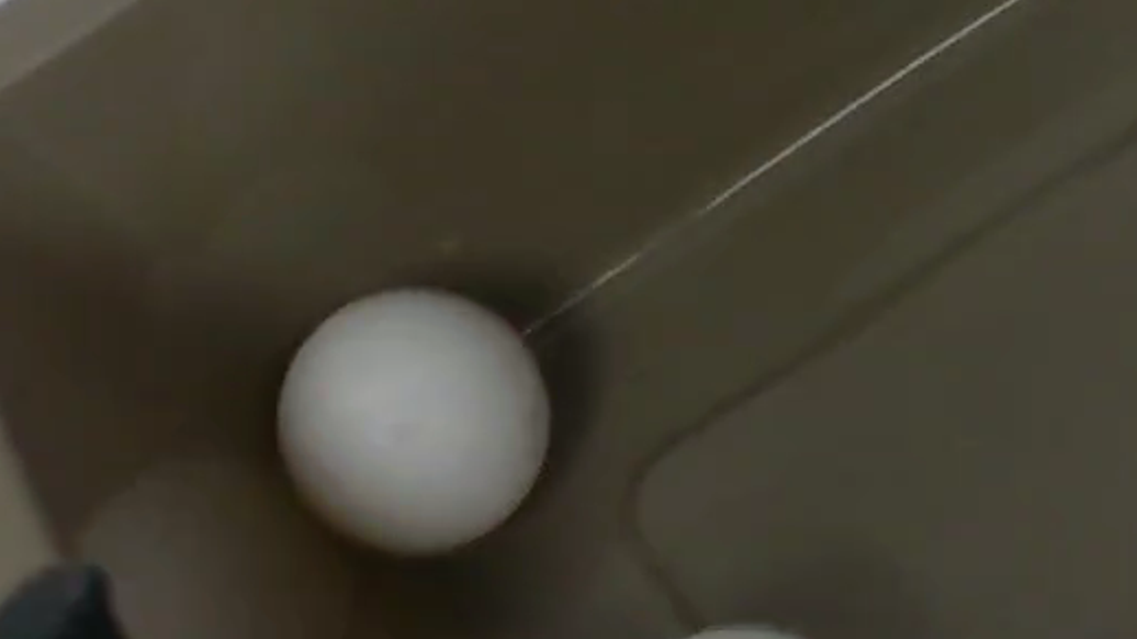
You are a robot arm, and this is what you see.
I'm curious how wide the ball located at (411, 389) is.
3.8 cm

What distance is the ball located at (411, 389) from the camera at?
26.7 cm

